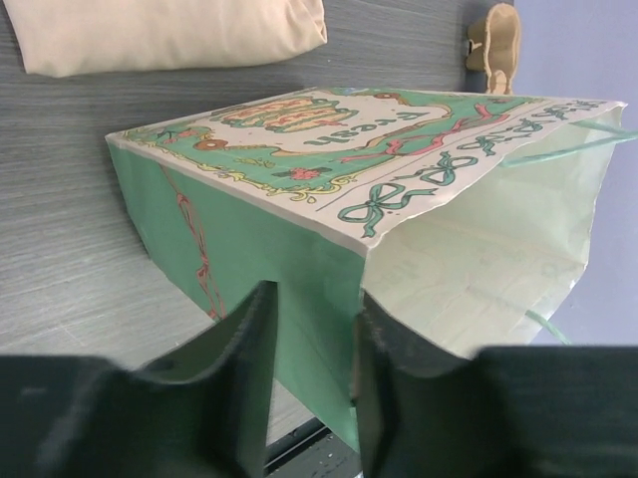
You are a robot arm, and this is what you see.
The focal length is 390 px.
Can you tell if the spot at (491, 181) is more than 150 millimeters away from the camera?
yes

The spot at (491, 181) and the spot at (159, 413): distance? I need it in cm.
About 30.4 centimeters apart.

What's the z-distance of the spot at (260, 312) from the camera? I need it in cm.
I'd say 10.9 centimeters.

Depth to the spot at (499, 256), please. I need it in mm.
It's roughly 302 millimeters from the lens.

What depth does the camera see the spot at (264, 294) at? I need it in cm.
It's about 12.5 centimeters away.

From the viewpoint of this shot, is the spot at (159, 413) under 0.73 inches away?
no

